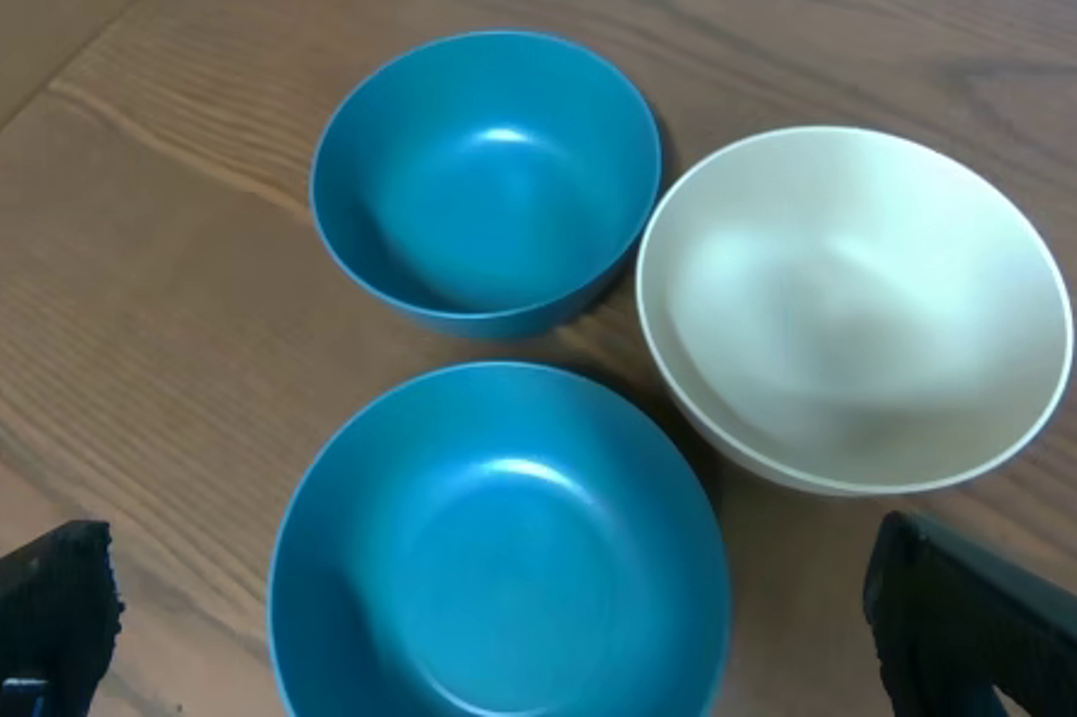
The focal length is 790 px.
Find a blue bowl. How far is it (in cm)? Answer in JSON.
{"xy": [499, 572], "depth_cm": 34.1}
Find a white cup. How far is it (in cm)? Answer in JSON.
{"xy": [854, 295], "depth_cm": 38.9}
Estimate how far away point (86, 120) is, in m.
0.515
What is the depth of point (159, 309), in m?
0.435
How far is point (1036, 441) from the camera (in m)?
0.346
